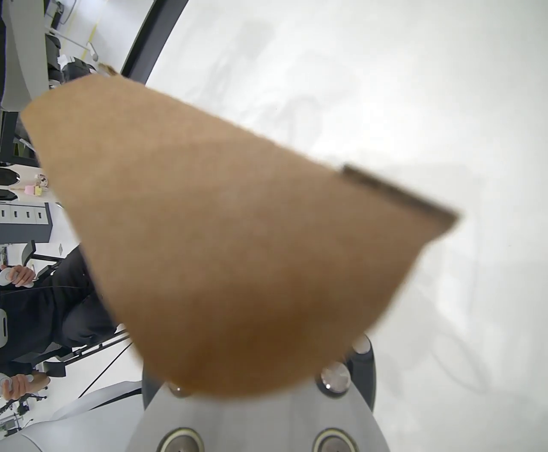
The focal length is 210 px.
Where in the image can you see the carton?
(240,257)

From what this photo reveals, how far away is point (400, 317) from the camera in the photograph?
0.159 m

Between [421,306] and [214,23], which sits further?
[214,23]

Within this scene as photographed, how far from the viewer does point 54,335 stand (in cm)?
76.6

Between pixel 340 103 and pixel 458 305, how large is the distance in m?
0.187

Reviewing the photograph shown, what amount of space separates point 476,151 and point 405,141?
47 millimetres

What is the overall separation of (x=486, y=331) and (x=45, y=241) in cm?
301.4

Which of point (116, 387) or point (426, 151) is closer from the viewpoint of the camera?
point (426, 151)

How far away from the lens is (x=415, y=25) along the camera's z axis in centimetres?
15.1

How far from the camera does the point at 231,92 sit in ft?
0.806

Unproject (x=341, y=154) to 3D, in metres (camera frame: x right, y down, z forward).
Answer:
(0.067, -0.058, 0.182)

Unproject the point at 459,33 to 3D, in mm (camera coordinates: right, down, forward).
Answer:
(147, -143, 136)

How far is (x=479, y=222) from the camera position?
134 mm

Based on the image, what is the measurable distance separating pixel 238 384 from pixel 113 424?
433 millimetres

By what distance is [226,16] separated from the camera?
24.9cm

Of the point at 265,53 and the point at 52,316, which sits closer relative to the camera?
the point at 265,53

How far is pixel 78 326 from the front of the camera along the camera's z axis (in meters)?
0.727

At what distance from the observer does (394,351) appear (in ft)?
0.524
